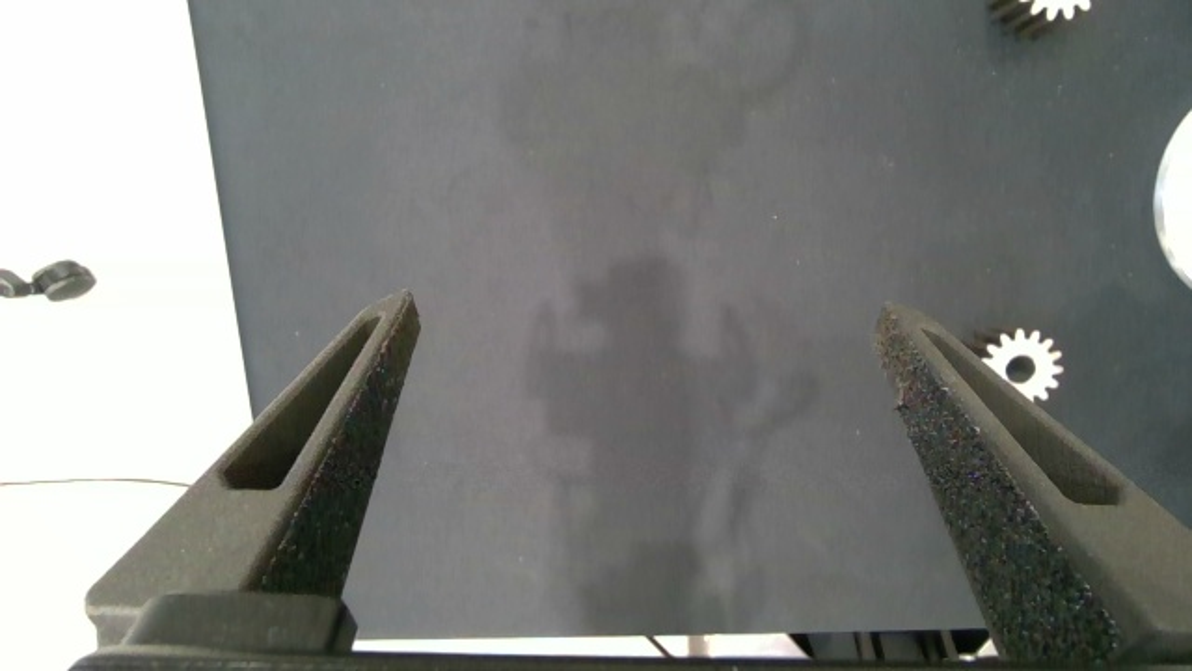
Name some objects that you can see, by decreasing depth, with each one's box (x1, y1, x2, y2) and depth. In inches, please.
- white round object: [1155, 112, 1192, 287]; 12.2 in
- white plastic gear: [983, 328, 1063, 403]; 12.1 in
- black plastic part: [86, 293, 419, 647]; 2.9 in
- black plastic part: [877, 306, 1192, 664]; 2.8 in
- black plastic part: [121, 593, 356, 654]; 2.4 in

